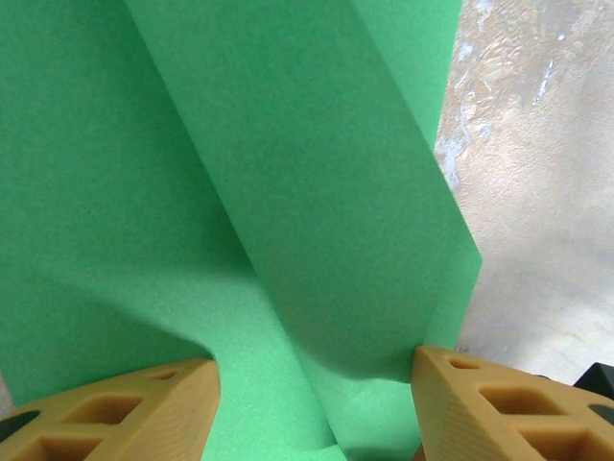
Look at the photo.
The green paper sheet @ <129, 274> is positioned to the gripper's left.
